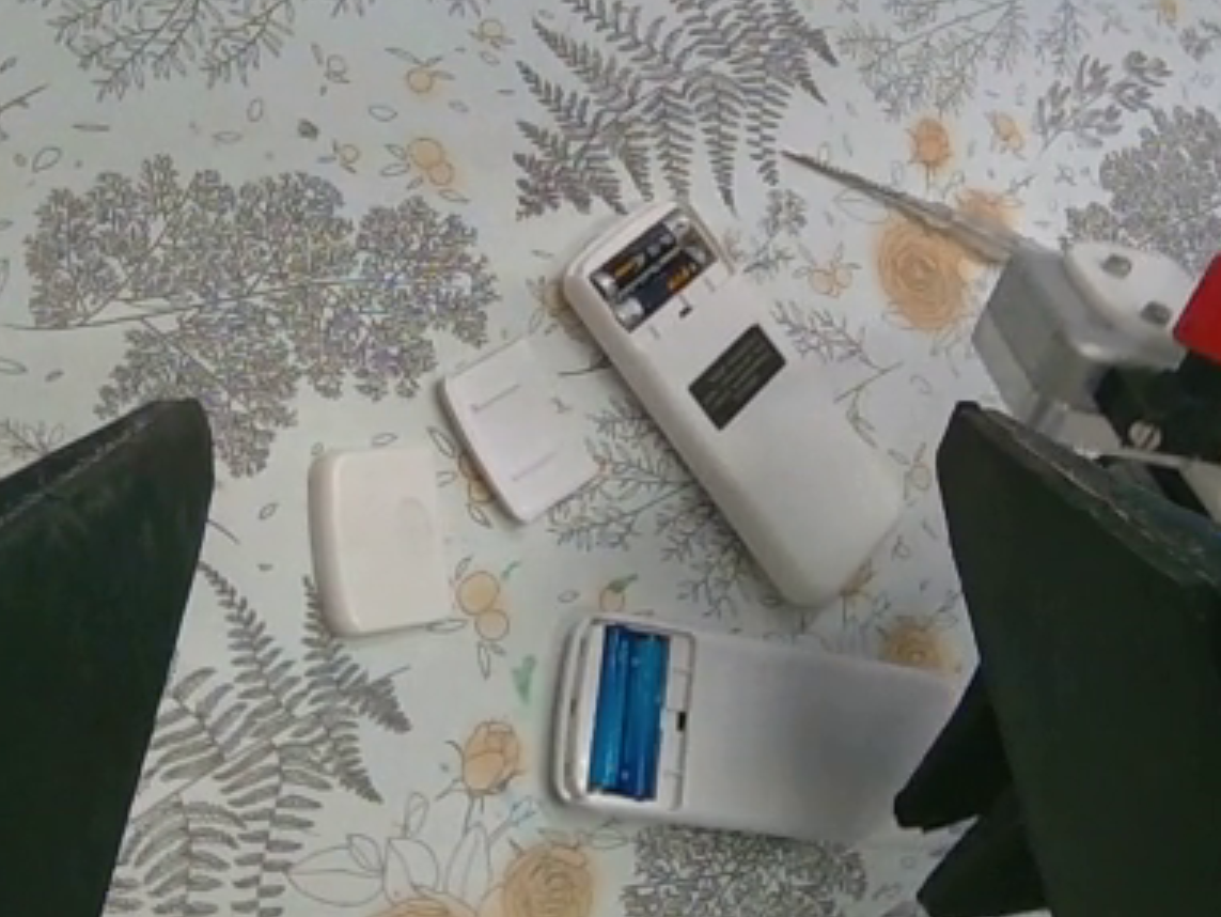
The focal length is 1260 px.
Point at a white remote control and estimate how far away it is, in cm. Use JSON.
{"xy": [825, 732], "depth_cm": 37.5}
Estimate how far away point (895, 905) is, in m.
0.389
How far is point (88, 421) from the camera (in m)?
0.319
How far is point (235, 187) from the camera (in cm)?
35.5
